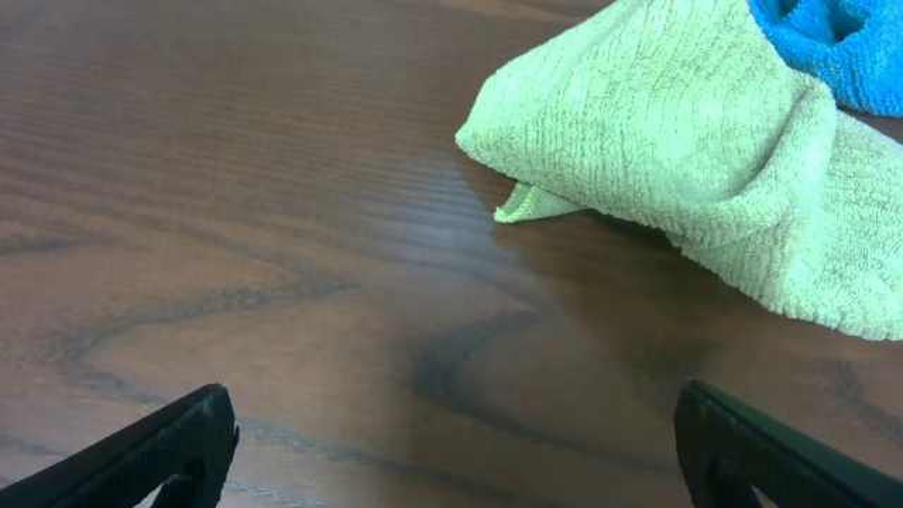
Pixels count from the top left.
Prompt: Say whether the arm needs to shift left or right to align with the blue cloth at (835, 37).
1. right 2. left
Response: 1

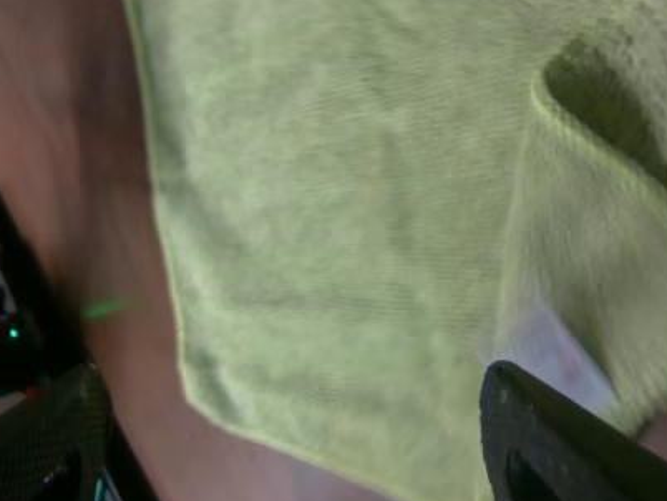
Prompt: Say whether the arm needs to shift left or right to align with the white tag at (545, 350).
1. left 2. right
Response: 2

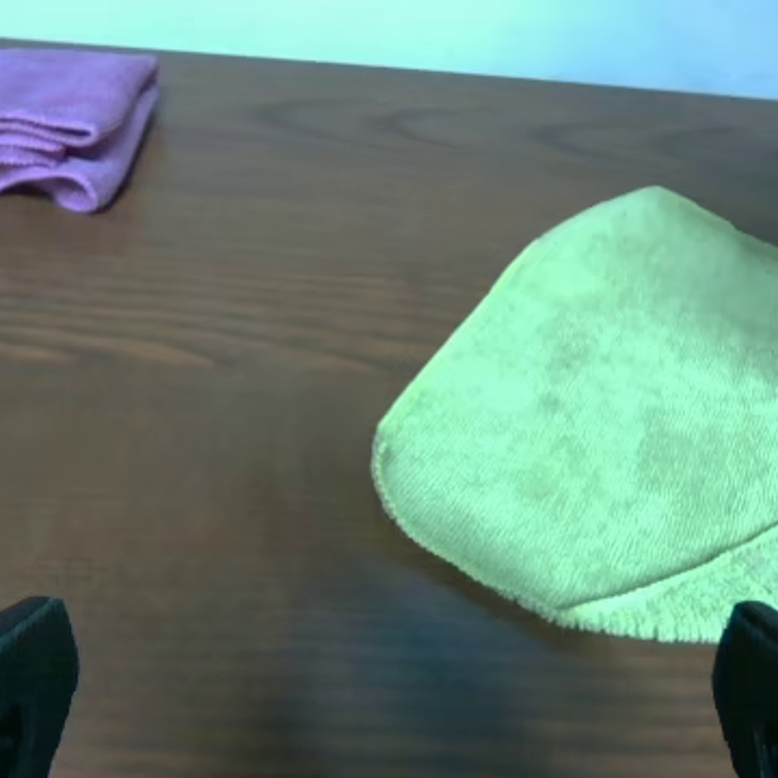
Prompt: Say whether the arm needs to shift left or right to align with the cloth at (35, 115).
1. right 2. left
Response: 2

